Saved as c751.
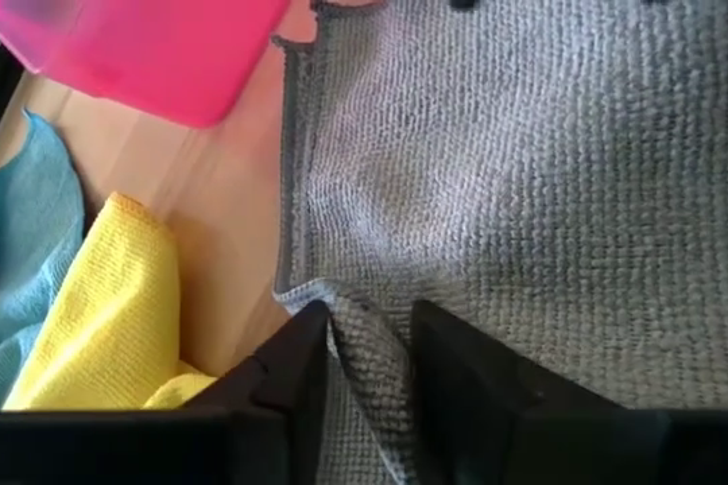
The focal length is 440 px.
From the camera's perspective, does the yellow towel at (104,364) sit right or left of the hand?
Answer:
left
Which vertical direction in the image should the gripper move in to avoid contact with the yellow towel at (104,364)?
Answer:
up
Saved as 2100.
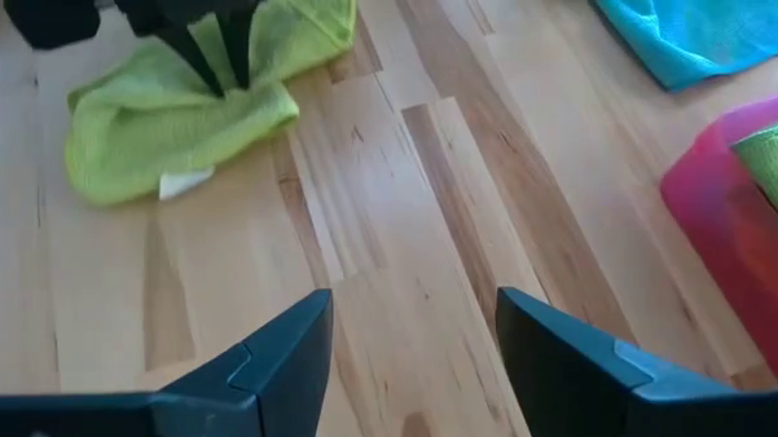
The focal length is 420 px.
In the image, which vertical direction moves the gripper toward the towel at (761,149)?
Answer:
up
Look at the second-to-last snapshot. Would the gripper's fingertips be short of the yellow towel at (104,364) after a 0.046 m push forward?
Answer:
no
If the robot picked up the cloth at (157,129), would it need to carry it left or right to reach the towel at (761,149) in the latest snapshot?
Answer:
right
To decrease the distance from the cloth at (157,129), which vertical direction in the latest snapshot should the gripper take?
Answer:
up
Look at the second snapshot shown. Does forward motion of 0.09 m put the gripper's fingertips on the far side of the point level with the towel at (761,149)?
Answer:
no
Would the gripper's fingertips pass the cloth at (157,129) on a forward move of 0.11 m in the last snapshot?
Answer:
no
